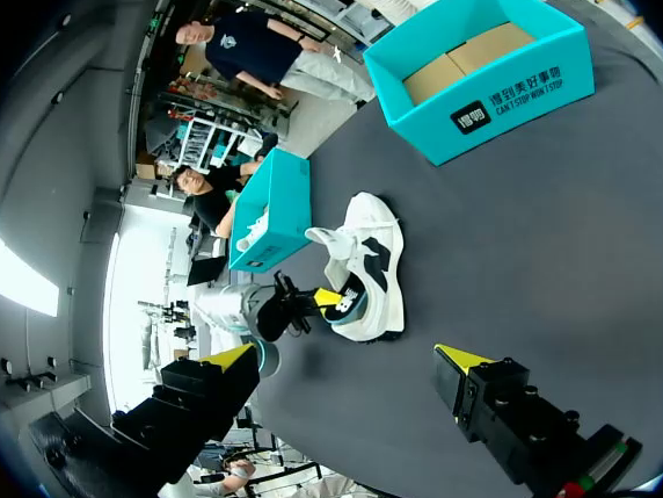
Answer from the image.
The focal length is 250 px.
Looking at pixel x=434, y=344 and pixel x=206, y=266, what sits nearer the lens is pixel x=434, y=344.
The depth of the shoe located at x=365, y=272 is 0.39 meters.
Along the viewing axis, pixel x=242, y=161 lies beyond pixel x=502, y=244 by 3.47 meters.
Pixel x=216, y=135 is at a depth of 3.20 meters.
